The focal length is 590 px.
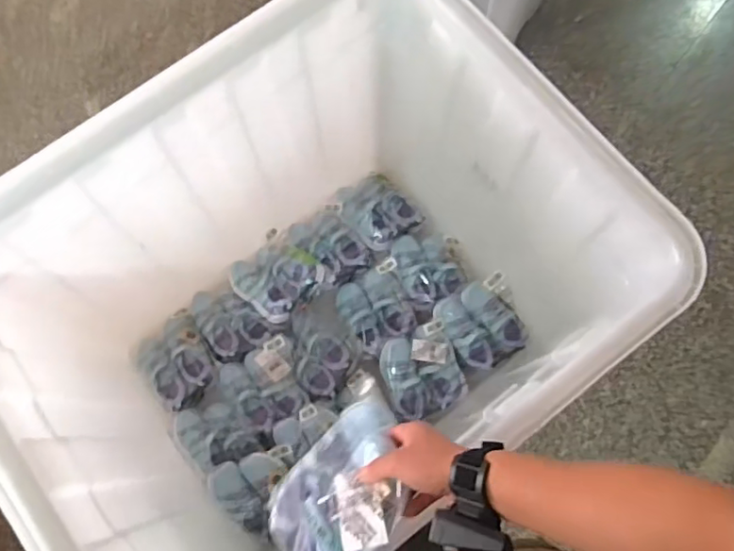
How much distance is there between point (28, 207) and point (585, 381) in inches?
33.62

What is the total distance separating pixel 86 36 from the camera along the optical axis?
1727mm

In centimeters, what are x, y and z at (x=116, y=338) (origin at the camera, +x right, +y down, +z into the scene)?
(-53.7, 13.7, 124.9)

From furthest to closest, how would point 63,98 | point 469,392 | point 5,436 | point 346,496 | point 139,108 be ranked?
point 63,98 → point 469,392 → point 139,108 → point 5,436 → point 346,496

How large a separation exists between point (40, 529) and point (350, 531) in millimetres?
413

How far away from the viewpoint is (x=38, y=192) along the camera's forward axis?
34.99 inches

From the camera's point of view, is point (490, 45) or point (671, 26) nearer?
point (490, 45)

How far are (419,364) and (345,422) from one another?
636 millimetres

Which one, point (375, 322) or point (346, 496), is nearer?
point (346, 496)

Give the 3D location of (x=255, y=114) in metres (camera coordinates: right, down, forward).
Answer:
(-0.201, -0.287, 1.069)

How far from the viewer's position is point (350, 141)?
4.592 ft

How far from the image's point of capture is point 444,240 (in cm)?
146.6

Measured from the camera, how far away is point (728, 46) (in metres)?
1.77

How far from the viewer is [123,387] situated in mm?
1265

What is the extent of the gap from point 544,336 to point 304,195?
2.148ft

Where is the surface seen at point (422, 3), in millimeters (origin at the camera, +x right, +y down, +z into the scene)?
(90, -439, 974)

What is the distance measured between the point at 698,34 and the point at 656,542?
1.69m

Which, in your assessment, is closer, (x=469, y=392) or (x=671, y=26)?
(x=469, y=392)

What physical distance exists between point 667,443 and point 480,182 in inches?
32.82

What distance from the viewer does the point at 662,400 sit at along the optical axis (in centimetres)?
144.3

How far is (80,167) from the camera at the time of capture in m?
0.89

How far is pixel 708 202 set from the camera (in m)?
1.51

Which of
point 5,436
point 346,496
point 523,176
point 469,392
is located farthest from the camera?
point 469,392
